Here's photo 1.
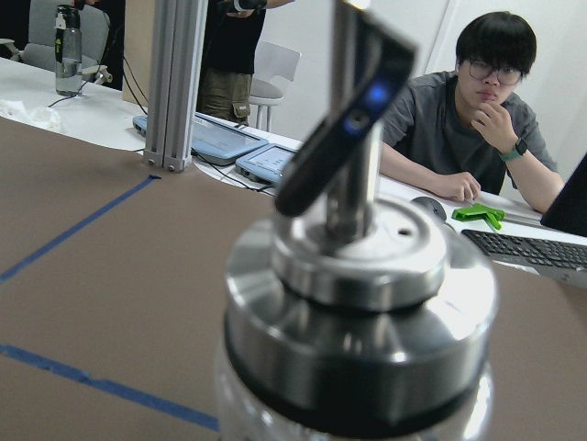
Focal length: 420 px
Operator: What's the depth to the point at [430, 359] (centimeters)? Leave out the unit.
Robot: 13.2
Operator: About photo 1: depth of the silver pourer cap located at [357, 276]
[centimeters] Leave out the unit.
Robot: 13.5
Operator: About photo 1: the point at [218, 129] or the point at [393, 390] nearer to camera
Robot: point at [393, 390]
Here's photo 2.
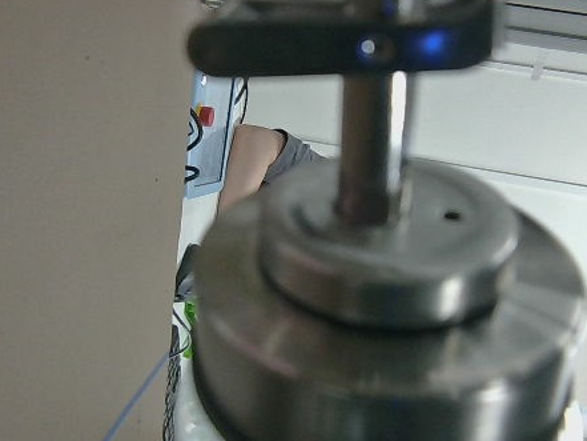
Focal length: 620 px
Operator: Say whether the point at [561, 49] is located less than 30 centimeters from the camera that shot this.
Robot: no
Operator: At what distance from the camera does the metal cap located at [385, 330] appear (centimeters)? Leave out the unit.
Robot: 12.6
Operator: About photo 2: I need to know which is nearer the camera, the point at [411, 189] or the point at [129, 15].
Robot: point at [411, 189]
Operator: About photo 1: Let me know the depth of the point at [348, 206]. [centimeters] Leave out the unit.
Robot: 14.4
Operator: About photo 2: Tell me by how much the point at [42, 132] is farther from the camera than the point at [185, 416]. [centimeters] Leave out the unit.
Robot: 18.6
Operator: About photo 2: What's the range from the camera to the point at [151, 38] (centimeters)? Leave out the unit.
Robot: 46.9
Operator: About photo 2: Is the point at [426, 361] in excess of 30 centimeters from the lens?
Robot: no
